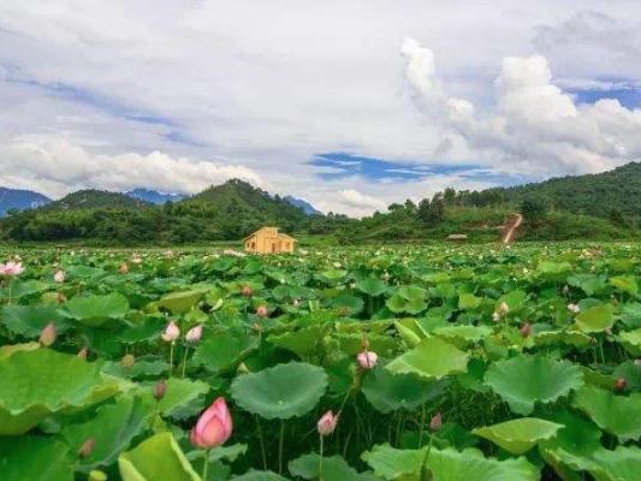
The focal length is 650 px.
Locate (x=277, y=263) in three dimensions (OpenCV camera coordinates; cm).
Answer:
(-68, 37, 1028)

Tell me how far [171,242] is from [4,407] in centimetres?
6520

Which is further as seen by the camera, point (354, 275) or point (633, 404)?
point (354, 275)

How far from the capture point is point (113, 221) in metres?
73.4

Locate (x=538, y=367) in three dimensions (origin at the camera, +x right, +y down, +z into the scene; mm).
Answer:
(833, 486, 2489)

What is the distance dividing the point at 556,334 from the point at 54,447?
2649 mm

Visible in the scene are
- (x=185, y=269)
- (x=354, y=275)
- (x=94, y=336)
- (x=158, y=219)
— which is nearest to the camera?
(x=94, y=336)

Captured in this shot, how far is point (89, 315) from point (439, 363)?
190 centimetres

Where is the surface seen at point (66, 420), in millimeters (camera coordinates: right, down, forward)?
(-665, 471, 1705)

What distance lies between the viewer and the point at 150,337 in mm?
3346

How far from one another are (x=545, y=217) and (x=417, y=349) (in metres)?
68.1

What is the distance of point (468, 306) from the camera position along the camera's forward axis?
455 centimetres

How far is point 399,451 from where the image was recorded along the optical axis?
1.64 m

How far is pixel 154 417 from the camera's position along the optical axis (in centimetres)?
177

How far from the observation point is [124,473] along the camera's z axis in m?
1.03

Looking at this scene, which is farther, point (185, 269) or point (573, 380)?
point (185, 269)

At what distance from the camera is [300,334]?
256cm

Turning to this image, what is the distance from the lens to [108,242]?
64519 mm

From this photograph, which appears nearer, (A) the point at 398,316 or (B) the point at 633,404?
(B) the point at 633,404

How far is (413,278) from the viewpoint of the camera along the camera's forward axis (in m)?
7.53

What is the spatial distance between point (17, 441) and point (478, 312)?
146 inches

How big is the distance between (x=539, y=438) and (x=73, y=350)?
8.29 feet

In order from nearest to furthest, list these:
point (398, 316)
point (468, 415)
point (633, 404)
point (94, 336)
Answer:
point (633, 404) < point (468, 415) < point (94, 336) < point (398, 316)
